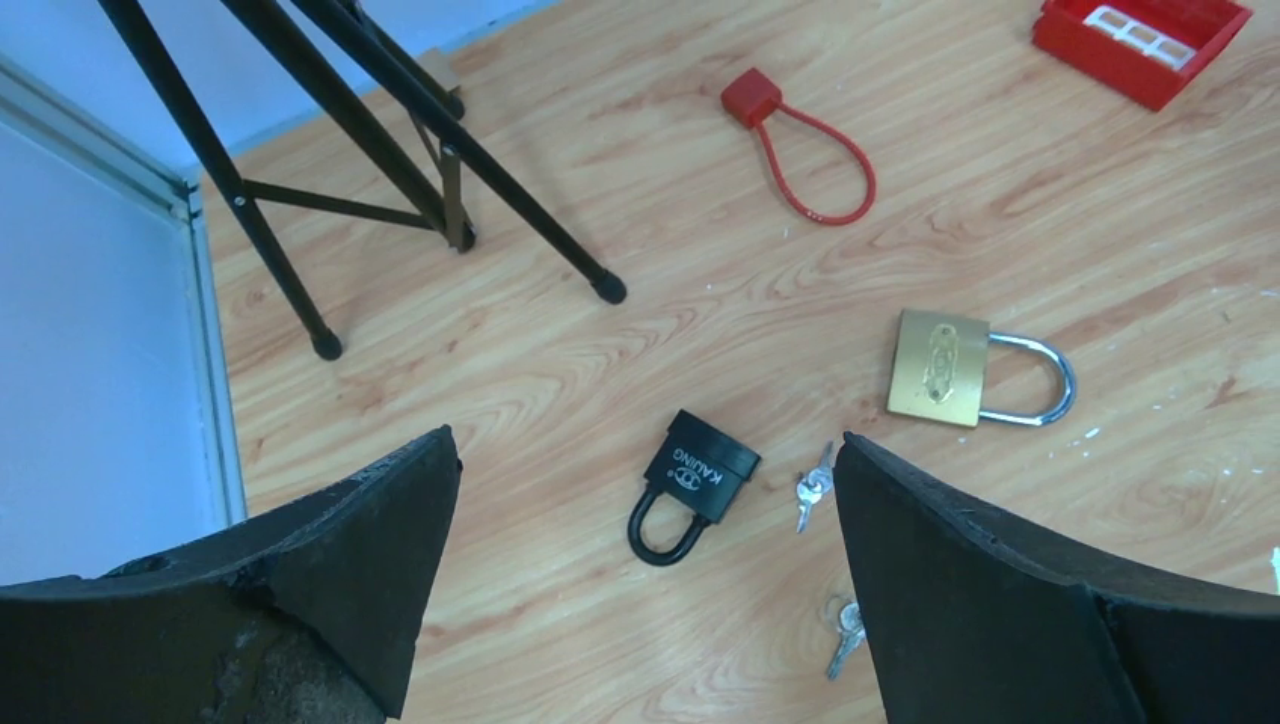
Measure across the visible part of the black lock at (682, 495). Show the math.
True size ~ 5.2 cm
Opposite edges: (645, 473), (721, 519)
Size in pixels = sqrt((721 - 645)**2 + (519 - 473)**2) = 89 px
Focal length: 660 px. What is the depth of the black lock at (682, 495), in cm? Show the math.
Distance from the camera = focal length * true size / size in pixels = 660 * 5.2 / 89 = 38.6 cm
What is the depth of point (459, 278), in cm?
48.6
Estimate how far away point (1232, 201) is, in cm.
39.5
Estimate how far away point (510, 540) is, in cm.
41.5
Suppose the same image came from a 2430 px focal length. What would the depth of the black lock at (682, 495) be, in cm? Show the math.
Distance from the camera = focal length * true size / size in pixels = 2430 * 5.2 / 89 = 142.0 cm
